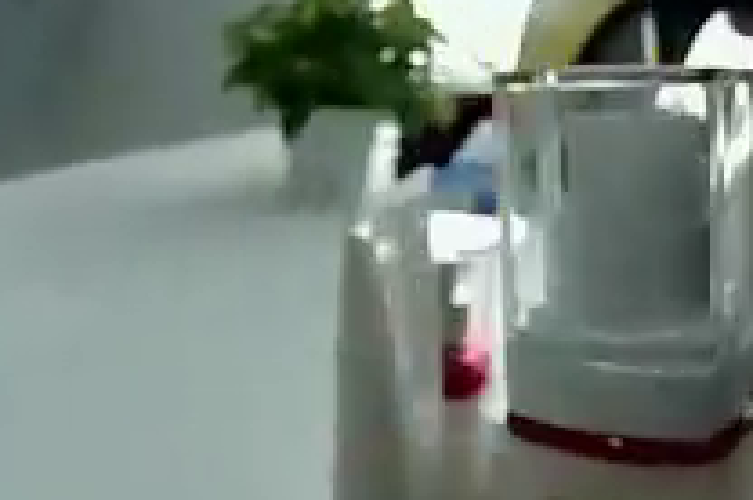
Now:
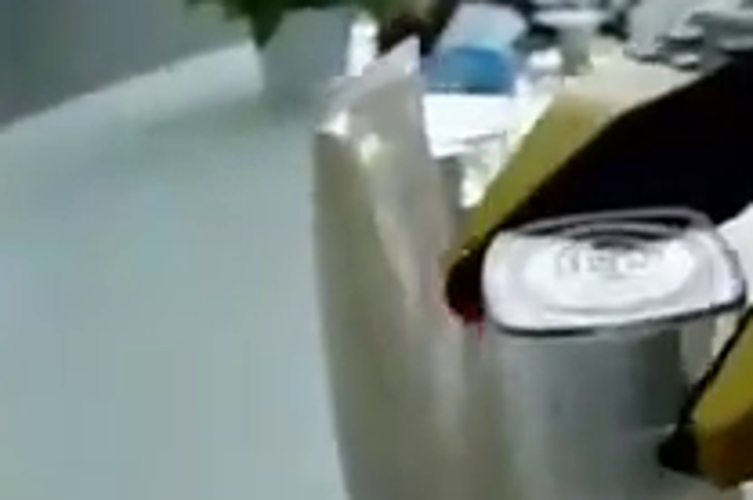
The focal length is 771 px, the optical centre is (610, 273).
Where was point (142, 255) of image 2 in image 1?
[161, 317]
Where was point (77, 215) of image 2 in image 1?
[101, 271]
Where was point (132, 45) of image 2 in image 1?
[162, 115]
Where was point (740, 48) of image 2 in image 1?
moved
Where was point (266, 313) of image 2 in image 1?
[271, 385]
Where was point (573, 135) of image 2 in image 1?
moved
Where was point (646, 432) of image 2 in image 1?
moved
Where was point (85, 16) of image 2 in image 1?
[120, 78]
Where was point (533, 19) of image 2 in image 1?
hidden
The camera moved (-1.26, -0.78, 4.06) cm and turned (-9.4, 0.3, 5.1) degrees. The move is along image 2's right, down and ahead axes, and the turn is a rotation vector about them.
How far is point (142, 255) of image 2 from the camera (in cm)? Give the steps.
Same point in image 1: (161, 317)
Lens distortion: too large to triangulate
Depth: about 49.6 cm
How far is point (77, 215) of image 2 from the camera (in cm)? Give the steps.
Same point in image 1: (101, 271)
Lens distortion: too large to triangulate
Depth: about 57.2 cm
